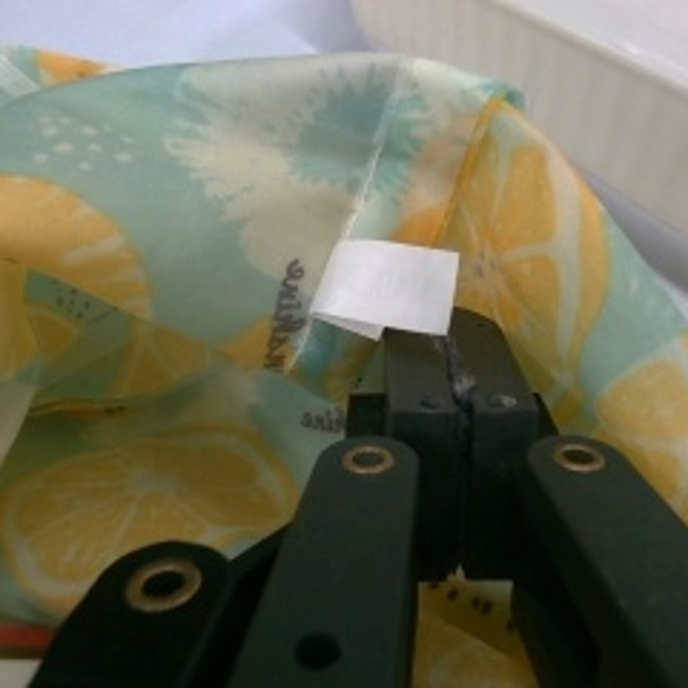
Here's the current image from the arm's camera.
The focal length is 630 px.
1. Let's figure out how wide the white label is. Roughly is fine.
2 cm
